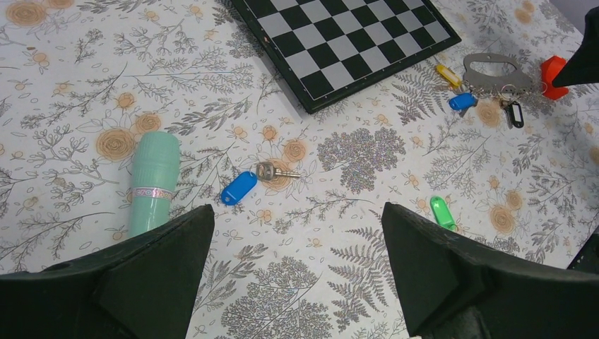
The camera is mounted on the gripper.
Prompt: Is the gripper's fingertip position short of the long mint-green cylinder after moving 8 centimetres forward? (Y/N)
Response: Y.

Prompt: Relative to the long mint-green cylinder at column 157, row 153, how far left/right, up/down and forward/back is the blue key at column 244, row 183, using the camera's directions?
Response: Right: 7.9 centimetres / down: 3.1 centimetres / forward: 4.7 centimetres.

